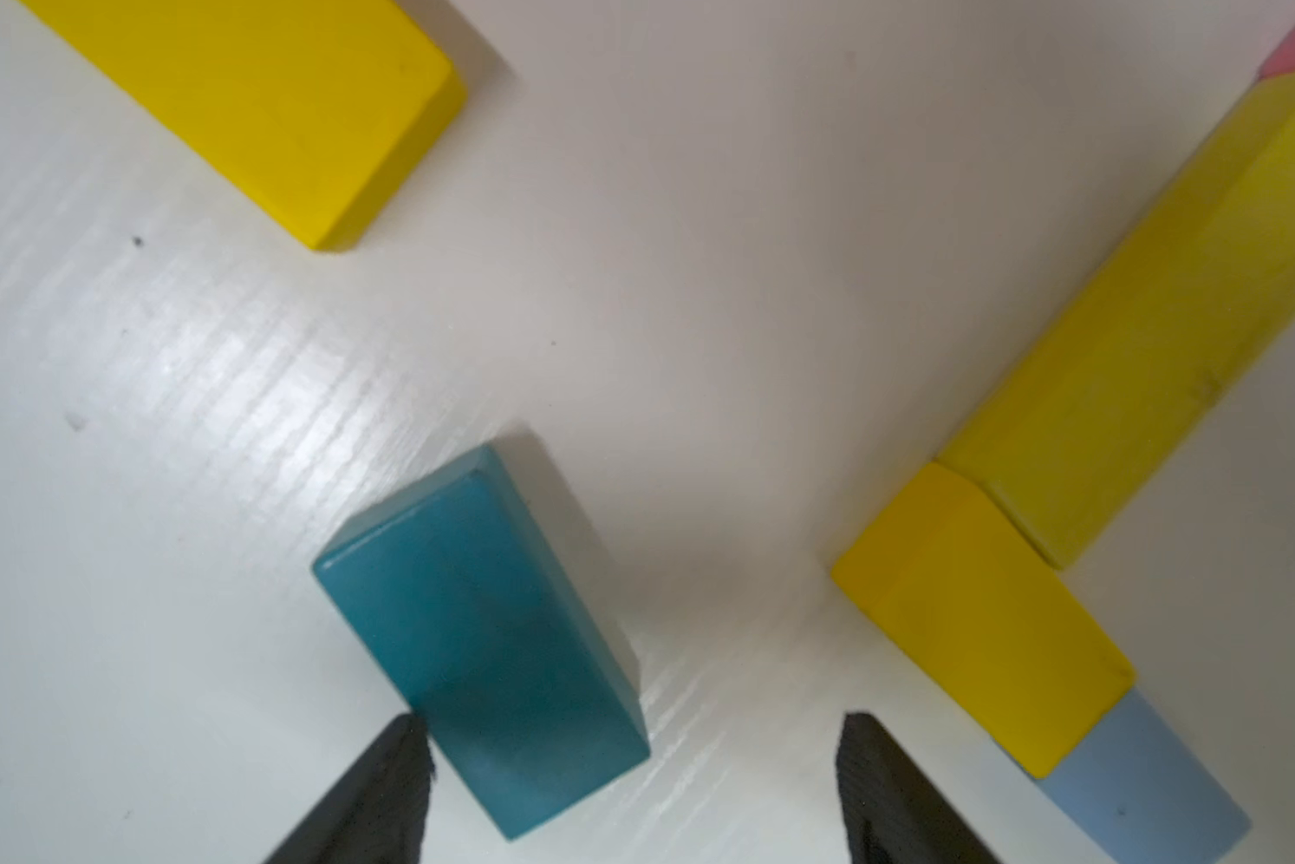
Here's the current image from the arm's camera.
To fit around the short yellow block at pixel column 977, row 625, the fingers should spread 29 millimeters.
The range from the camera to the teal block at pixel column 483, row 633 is 93 millimeters.
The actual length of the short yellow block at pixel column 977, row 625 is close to 63 millimeters.
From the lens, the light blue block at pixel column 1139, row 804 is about 130 millimeters away.
